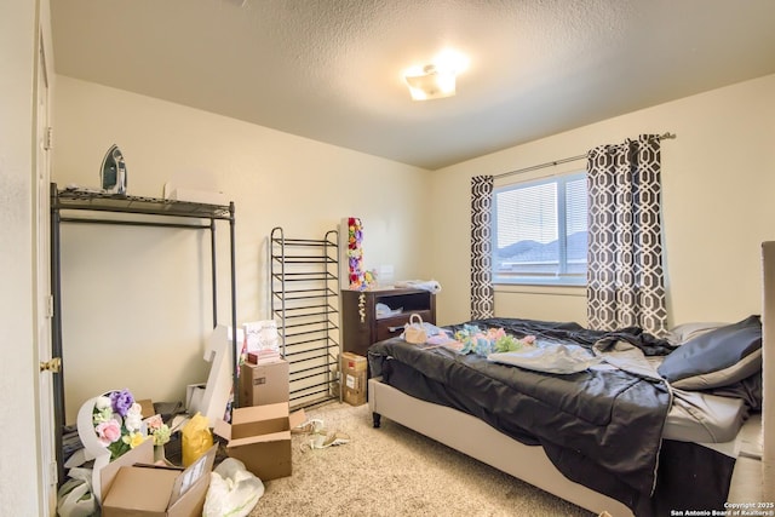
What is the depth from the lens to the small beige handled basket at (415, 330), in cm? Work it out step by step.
Opposite edges: (415, 313), (415, 344)
Actual size across the line of sight ≈ 22.7 cm
Size in pixels = 344 - 313 = 31 px
Focal length ≈ 340 px
Distance = focal length * actual size / size in pixels = 340 * 22.7 / 31 = 249.0 cm
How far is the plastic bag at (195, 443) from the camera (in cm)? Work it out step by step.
Opposite edges: (196, 413), (197, 459)
Actual size across the line of sight ≈ 27.0 cm
Size in pixels = sqrt((197 - 196)^2 + (459 - 413)^2) = 46 px
Distance = focal length * actual size / size in pixels = 340 * 27.0 / 46 = 199.6 cm
